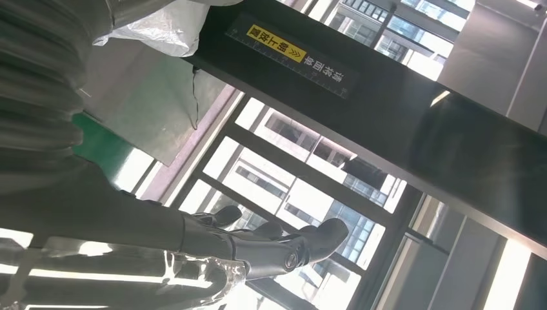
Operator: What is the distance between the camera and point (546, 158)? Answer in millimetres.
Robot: 368 mm.
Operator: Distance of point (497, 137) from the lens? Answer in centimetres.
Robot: 37.2 cm.
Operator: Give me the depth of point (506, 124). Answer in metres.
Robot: 0.376 m.
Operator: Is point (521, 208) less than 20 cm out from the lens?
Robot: No.
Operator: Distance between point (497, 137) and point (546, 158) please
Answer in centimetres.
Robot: 6.8 cm.
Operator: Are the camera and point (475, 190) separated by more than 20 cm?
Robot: Yes.
